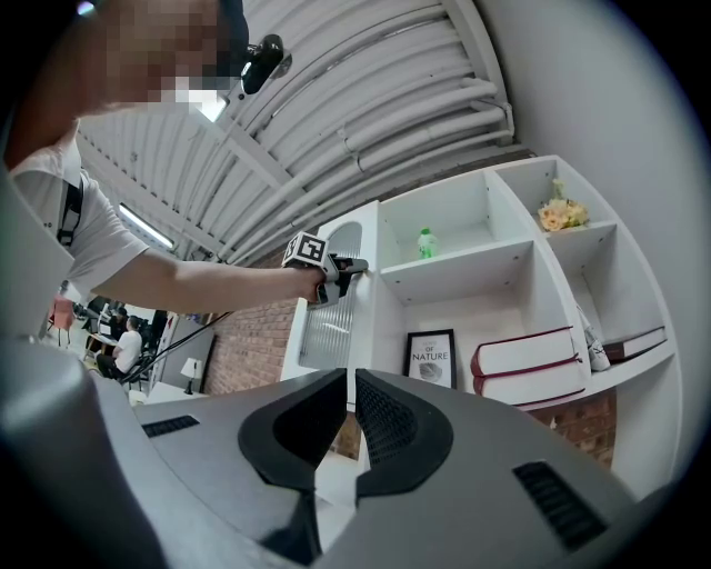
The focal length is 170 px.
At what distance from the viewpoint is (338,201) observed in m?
1.316

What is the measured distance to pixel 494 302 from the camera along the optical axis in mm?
442

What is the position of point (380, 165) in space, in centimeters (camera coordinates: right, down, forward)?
(18.1, -82.2, 101.0)

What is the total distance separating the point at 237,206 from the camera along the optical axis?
1.810 metres

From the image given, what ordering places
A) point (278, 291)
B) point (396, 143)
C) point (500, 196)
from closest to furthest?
point (278, 291) < point (500, 196) < point (396, 143)

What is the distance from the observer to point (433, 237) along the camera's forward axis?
52.1cm

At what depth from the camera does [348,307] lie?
44.2cm

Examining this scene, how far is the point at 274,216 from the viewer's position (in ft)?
5.371

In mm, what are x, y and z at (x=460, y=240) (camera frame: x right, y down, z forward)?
(431, -178, 606)

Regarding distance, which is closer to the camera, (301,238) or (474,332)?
(301,238)

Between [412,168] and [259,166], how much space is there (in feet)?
4.161

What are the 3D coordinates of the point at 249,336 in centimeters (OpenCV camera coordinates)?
(-92.4, 45.7, 131.7)

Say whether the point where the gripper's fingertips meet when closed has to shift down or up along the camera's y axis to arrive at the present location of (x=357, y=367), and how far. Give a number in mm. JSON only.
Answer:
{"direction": "down", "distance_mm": 126}

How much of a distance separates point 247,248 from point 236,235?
0.242 metres

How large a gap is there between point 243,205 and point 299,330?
212.3 centimetres

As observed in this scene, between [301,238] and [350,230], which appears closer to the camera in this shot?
[301,238]

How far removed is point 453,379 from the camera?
385 mm

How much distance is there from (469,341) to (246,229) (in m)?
2.086

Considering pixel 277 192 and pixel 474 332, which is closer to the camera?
pixel 474 332

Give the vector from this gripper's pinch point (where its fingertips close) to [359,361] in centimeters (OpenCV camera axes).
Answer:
(1.8, 11.5, 24.0)

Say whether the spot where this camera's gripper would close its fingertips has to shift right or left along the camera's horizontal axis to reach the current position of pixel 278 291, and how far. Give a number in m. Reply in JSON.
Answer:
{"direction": "left", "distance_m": 0.138}

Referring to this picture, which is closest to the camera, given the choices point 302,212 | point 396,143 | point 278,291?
point 278,291

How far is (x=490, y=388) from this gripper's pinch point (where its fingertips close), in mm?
252

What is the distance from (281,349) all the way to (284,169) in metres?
1.621

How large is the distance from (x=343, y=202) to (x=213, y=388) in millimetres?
2341

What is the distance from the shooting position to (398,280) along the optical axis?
0.471m

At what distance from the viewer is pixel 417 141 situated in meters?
0.803
